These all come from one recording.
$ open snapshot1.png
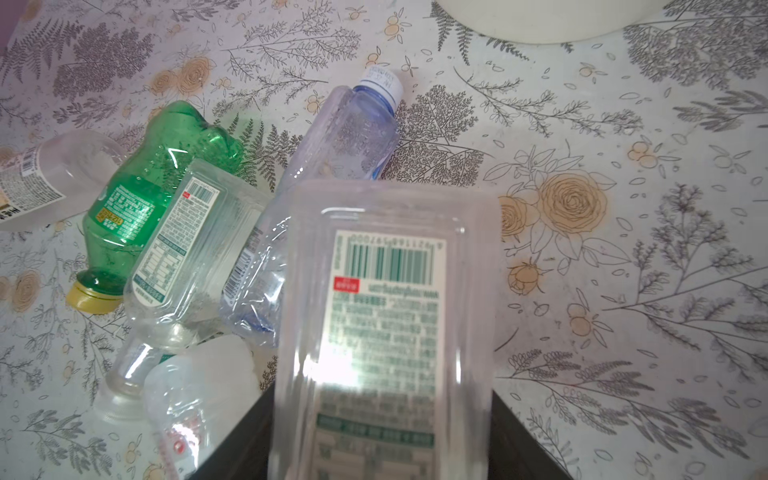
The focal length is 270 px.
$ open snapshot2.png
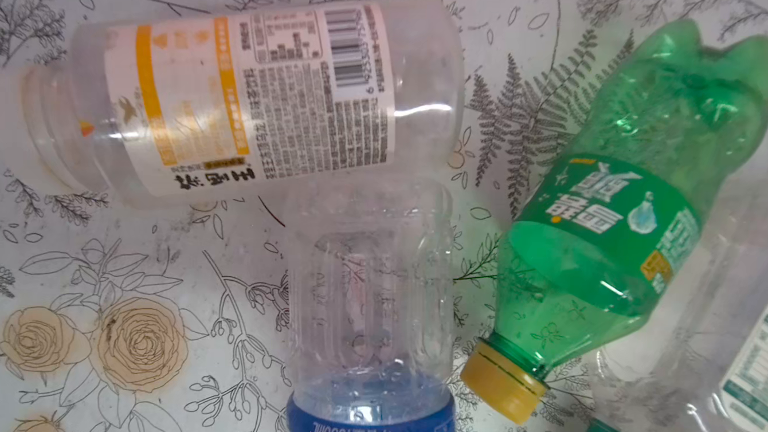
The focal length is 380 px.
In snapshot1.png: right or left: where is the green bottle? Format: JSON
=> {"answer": "left"}
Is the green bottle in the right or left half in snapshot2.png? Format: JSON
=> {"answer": "right"}
